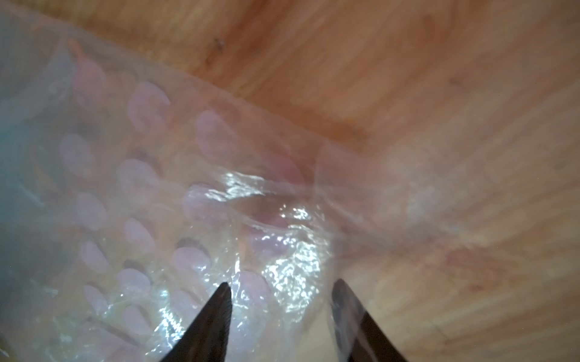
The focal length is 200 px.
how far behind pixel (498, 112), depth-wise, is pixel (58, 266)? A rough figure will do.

0.08 m.

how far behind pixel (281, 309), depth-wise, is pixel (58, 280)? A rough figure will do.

0.04 m.

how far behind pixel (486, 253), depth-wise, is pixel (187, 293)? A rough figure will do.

0.05 m.

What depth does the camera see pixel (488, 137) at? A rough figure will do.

Pixel (488, 137) sits about 0.08 m away.

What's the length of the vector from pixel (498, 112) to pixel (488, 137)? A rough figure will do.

0.01 m

